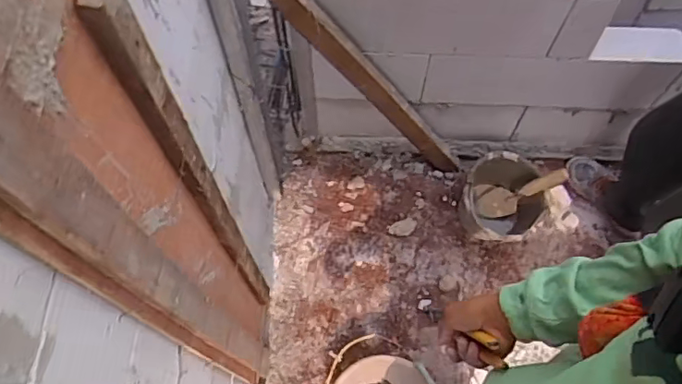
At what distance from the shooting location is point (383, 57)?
4.263 feet

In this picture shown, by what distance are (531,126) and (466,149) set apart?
19.5 centimetres

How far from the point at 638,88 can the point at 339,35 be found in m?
0.757

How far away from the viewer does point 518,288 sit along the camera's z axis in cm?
62.1

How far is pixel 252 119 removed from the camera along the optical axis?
46.87 inches

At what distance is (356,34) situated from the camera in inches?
48.57

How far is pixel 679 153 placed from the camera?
1037 mm

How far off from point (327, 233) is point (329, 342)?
12.15 inches

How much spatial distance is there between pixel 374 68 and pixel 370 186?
432 mm

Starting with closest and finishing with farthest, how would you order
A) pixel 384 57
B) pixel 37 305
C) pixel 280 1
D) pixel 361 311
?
pixel 37 305
pixel 280 1
pixel 384 57
pixel 361 311

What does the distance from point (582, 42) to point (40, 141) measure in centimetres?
116.1

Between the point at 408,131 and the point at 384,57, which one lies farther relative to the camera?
the point at 408,131

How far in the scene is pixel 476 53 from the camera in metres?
1.288

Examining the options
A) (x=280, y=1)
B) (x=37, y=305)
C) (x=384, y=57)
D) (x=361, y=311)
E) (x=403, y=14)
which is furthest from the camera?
(x=361, y=311)

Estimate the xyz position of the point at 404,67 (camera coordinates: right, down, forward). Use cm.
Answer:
(15.2, -29.8, 133.6)

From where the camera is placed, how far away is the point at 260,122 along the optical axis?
1.195m

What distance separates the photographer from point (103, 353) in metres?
0.584

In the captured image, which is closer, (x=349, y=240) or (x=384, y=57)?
(x=384, y=57)

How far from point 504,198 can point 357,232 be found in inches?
16.82

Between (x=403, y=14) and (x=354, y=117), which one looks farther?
(x=354, y=117)

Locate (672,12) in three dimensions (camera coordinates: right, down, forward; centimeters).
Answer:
(85.8, -46.6, 144.2)

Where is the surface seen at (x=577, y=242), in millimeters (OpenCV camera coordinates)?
(668, 143, 1576)

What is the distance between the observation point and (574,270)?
572 millimetres
